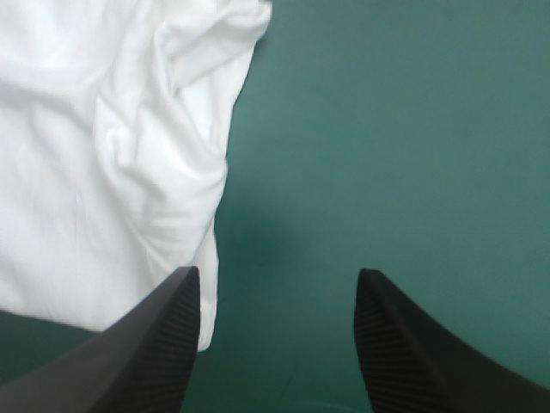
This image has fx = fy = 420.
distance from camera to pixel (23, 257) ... 9.0 in.
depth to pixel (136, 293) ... 9.3 in.
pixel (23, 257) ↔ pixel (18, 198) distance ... 1.3 in.
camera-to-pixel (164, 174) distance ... 9.1 in.
